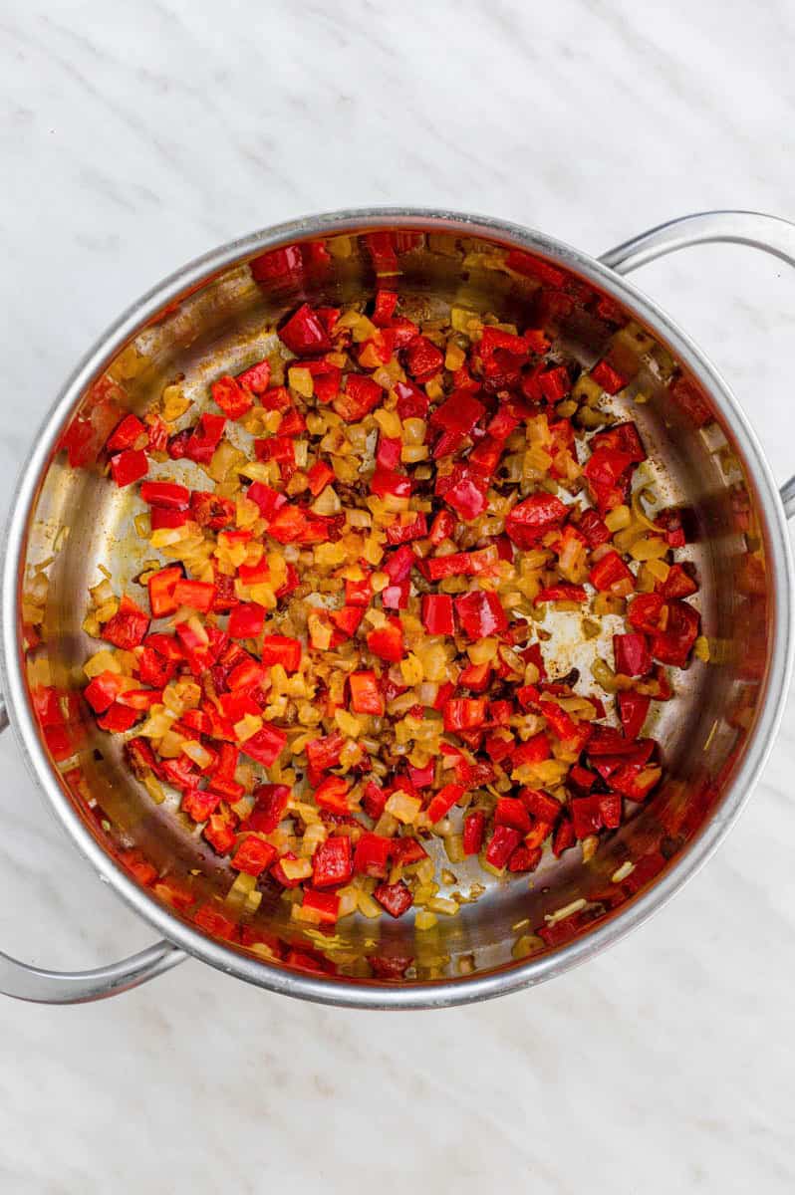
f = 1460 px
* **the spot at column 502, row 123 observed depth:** 47.2cm
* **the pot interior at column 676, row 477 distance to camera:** 47.6cm
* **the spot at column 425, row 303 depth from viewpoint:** 47.3cm
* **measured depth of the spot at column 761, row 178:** 47.4cm
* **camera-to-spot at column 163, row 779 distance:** 47.5cm
